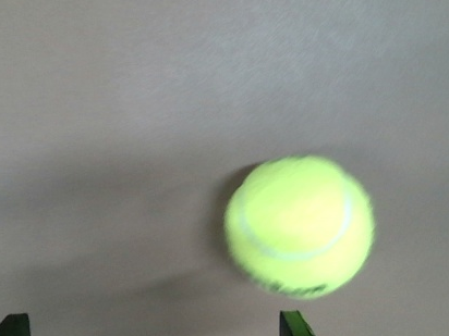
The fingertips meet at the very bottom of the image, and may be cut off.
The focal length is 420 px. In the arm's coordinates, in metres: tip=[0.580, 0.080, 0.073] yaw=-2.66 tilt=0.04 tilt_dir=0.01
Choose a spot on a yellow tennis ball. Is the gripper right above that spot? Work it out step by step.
Yellow tennis ball: pixel (298, 216)
Where the gripper would land: (168, 258)
Error right in the image ≈ 0.059 m
Error up in the image ≈ 0.036 m
Image right, in the arm's axes = (cos(yaw), sin(yaw)) = (cos(-2.66), sin(-2.66)) = (-0.886, -0.463)
Image up, in the arm's axes = (-sin(yaw), cos(yaw)) = (0.463, -0.886)
Move = error right × image right + error up × image up = 0.059 × (-0.886, -0.463) + 0.036 × (0.463, -0.886) = (-0.036, -0.059) m
Goal = tip + move = (0.580, 0.080) + (-0.036, -0.059) = (0.544, 0.021) m
Distance to move = √((-0.036)² + (-0.059)²) = 0.069 m
Lined up (within 0.02 m)? 0.069 ≥ 0.02, so no
